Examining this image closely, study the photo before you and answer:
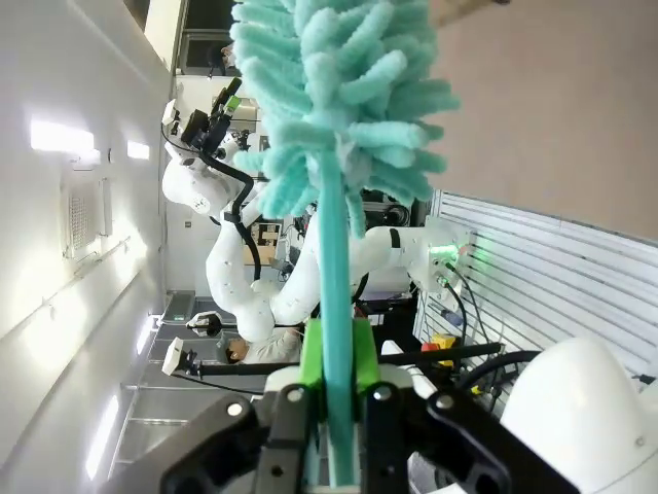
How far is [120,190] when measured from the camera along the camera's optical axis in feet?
12.522

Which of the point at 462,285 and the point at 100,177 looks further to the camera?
the point at 100,177

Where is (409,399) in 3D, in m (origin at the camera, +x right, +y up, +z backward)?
(0.023, -0.042, -0.100)

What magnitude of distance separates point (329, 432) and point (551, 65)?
0.623 m

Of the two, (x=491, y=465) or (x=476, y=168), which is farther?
(x=476, y=168)

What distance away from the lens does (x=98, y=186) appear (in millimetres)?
3064

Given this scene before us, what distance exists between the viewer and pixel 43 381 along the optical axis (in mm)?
1819

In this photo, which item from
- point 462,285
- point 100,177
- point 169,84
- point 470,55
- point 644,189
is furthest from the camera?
point 169,84

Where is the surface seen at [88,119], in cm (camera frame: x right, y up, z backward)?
(-217.7, 122.4, -271.8)

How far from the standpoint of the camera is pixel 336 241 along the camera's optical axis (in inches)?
4.48

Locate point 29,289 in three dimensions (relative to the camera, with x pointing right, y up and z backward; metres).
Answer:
(-1.905, -0.220, -1.806)

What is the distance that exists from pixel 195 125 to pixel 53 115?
7.492 ft

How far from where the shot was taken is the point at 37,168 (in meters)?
1.896

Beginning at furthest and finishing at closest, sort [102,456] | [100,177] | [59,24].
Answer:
[100,177] → [102,456] → [59,24]

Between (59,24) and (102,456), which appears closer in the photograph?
(59,24)

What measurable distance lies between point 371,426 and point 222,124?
0.776 m

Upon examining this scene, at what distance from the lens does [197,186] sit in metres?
0.824

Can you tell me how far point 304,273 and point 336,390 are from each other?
2.890ft

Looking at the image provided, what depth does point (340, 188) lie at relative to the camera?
0.113 m

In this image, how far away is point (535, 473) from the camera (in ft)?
0.224

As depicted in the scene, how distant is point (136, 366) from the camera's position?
404.9 cm

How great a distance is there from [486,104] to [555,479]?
0.729 metres

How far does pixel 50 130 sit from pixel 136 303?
2978 mm
